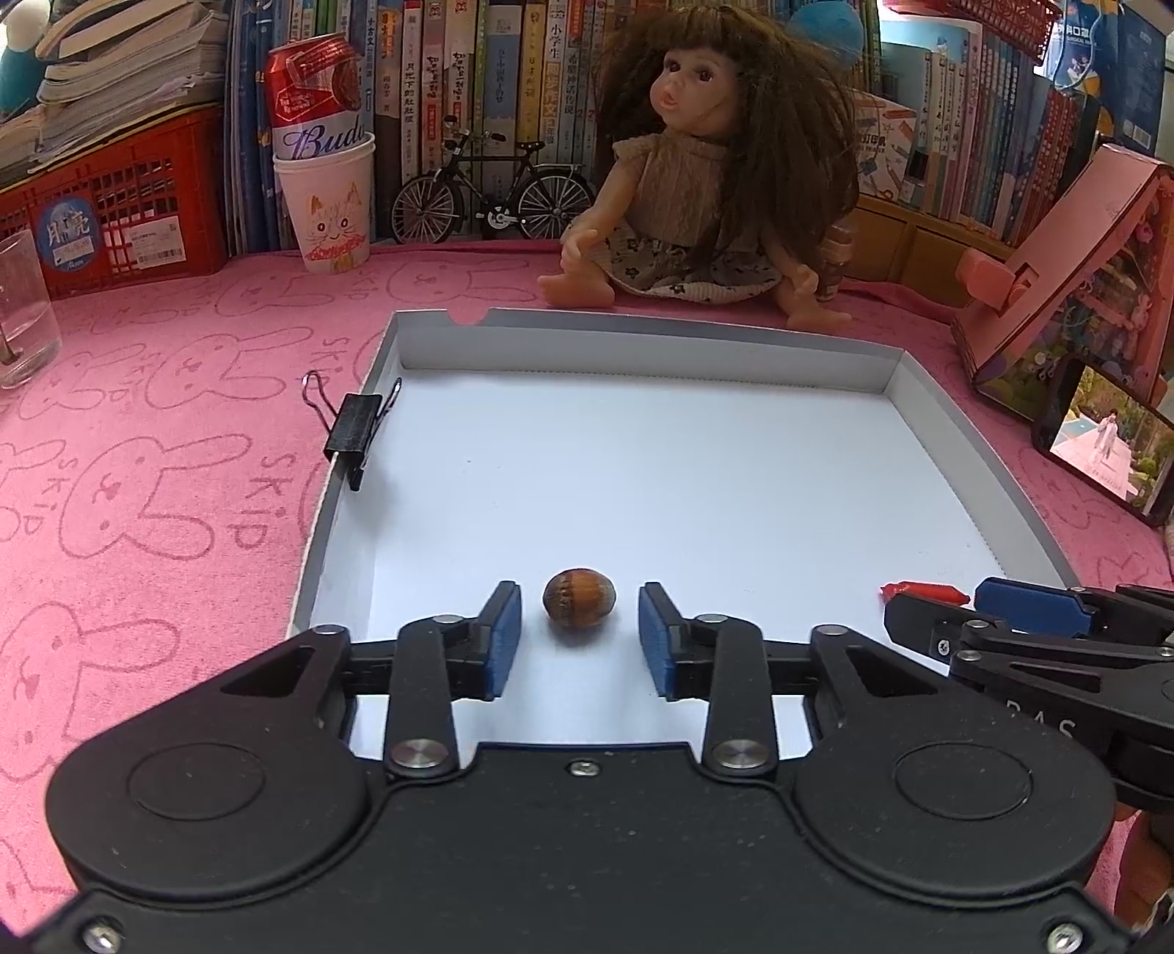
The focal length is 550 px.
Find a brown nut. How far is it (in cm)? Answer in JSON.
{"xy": [579, 597], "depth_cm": 16.6}
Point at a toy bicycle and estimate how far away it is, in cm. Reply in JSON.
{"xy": [491, 194], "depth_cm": 41.2}
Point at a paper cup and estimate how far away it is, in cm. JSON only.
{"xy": [323, 183], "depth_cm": 31.3}
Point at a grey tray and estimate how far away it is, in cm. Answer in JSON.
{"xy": [646, 345], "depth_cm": 28.0}
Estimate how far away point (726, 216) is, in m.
0.338
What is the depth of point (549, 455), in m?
0.236
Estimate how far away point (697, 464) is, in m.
0.244
